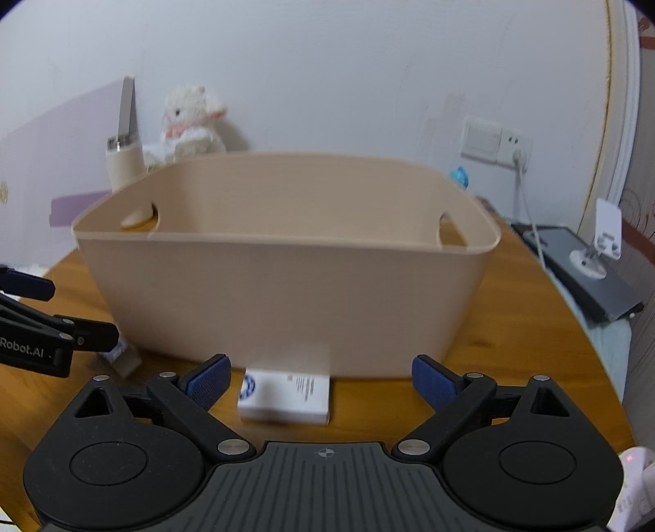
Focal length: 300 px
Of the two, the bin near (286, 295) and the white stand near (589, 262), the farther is the white stand.
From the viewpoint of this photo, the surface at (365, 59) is 47.8 cm away.
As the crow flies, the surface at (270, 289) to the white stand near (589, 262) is 63.7 cm.
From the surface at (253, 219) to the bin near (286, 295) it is 21.2 cm.
